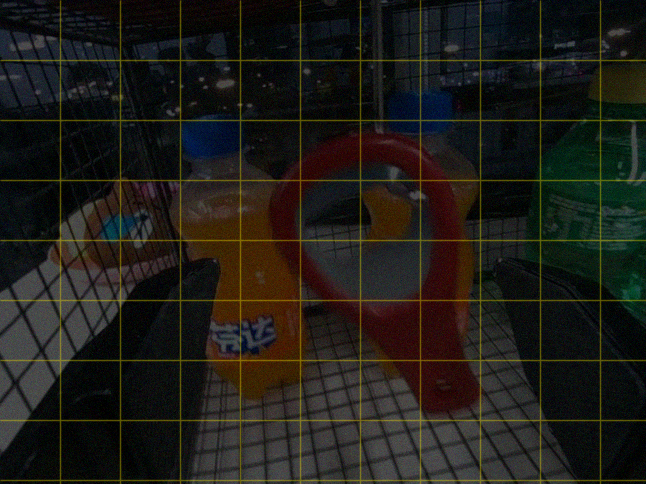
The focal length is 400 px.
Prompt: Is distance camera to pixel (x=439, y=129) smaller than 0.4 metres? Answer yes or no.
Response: yes

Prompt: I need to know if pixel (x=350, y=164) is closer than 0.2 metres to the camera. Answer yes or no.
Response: yes

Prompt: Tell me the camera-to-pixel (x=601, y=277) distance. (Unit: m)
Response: 0.233 metres

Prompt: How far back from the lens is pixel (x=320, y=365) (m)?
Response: 0.271 metres

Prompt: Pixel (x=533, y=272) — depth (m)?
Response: 0.086 metres

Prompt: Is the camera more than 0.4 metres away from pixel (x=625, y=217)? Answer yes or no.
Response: no

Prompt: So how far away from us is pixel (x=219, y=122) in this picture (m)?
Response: 0.192 metres

